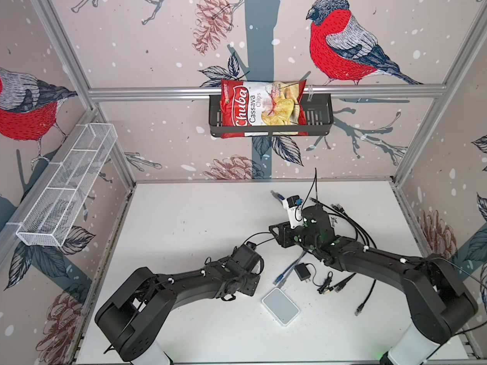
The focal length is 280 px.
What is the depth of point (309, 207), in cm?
75.3
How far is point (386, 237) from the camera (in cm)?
105.8
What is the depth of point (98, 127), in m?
0.922
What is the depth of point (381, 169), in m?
1.249
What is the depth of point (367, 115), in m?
1.061
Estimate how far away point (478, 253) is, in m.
0.844
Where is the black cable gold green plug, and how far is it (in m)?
(334, 207), 1.142 m
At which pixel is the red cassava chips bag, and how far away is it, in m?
(243, 102), 0.907 m
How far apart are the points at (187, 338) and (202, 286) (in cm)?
33.0
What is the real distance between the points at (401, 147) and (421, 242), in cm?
39.8
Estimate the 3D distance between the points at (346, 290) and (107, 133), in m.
0.923
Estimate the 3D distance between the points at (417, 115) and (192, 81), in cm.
84.5
